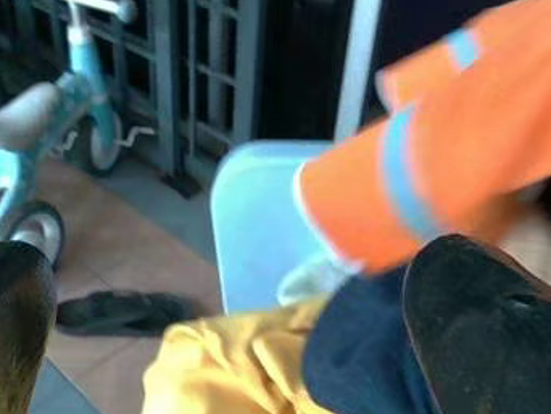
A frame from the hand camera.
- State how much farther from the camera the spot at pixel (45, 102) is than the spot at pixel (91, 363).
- 0.150m
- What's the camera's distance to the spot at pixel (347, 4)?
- 1.134m
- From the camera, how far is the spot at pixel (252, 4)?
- 1.080m
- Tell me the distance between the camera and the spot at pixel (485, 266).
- 0.090m
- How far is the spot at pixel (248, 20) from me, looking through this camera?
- 1.097m
